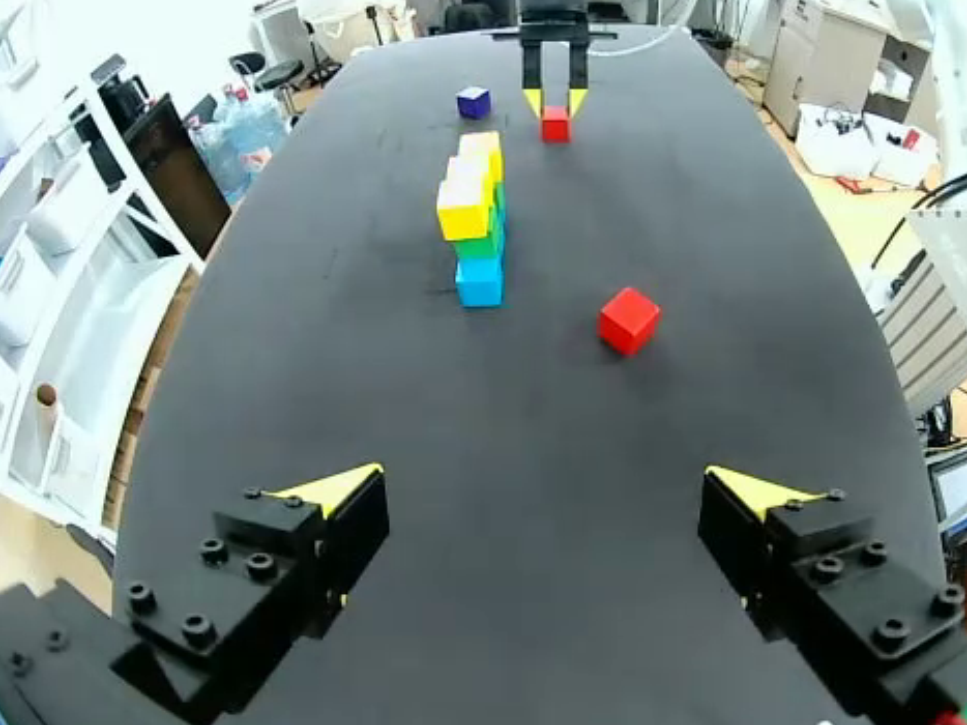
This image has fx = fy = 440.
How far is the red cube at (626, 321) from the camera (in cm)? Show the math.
Physical span ≈ 4.2 cm
Opposite edges: (607, 342), (649, 299)
Span in pixels = √((649 − 607)² + (342 − 299)²) = 60 px
Distance from the camera = focal length × physical span ÷ span in pixels = 440 × 4.2 ÷ 60 = 30.8 cm
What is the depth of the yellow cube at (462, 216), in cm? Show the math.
Physical span ≈ 3.9 cm
Opposite edges: (462, 183), (462, 239)
Span in pixels = 239 − 183 = 56 px
Distance from the camera = focal length × physical span ÷ span in pixels = 440 × 3.9 ÷ 56 = 30.6 cm
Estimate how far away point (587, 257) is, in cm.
36.2
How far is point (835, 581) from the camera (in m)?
0.049
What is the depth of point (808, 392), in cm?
27.6
